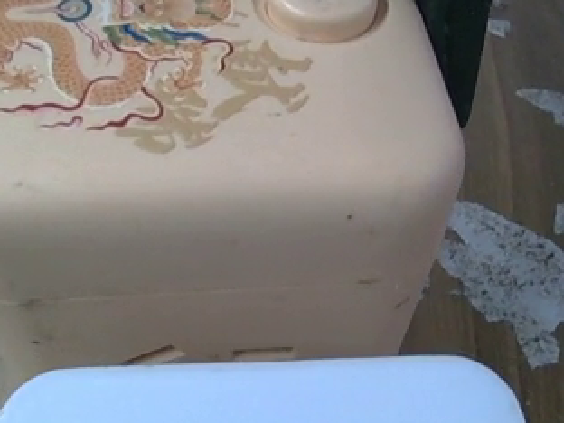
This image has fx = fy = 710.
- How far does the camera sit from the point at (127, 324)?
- The point at (127, 324) sits about 7.7 cm away.
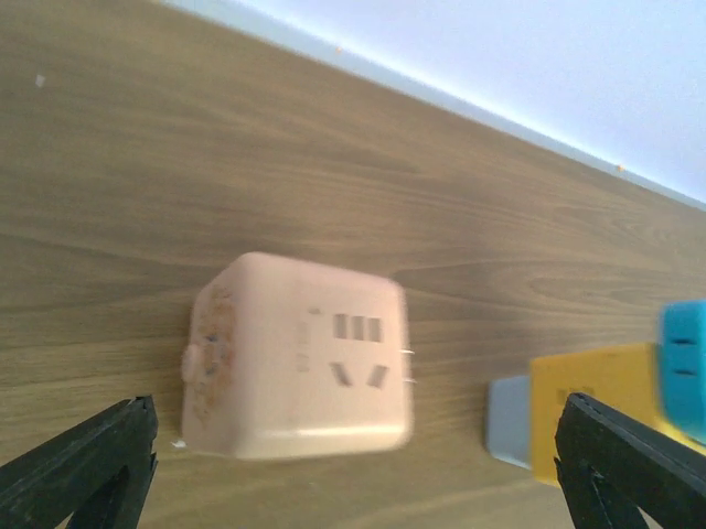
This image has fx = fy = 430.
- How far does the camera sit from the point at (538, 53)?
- The point at (538, 53) sits about 28.1 cm away.
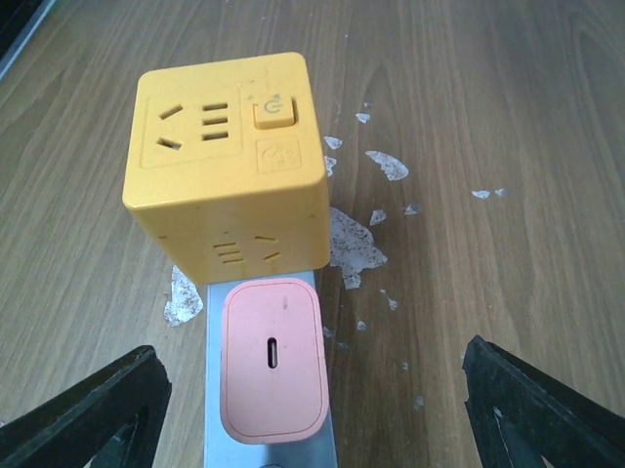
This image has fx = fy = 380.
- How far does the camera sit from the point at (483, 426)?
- The point at (483, 426) sits about 8.4 cm away.
